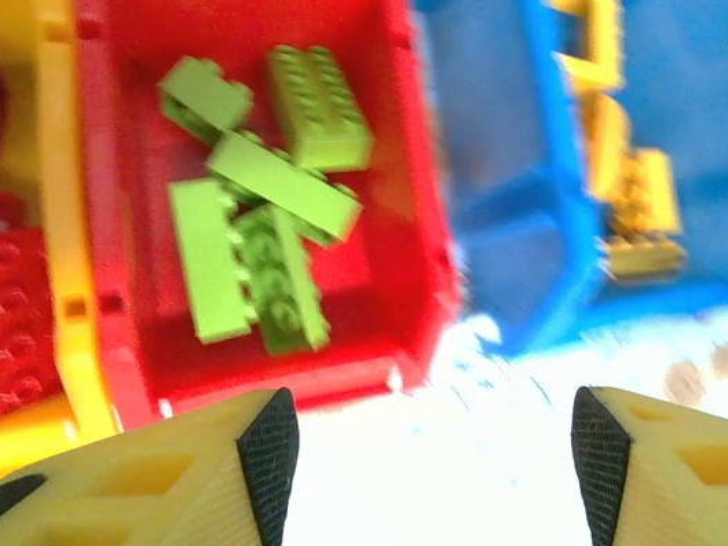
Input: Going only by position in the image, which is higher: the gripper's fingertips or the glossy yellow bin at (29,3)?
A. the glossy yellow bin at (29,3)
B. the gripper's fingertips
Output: A
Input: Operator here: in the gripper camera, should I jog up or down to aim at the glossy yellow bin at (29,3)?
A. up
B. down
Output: A
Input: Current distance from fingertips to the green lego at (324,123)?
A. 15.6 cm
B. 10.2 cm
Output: A
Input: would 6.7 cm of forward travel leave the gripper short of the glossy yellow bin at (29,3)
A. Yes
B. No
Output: A
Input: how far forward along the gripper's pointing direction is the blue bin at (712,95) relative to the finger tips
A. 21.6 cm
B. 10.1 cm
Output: A
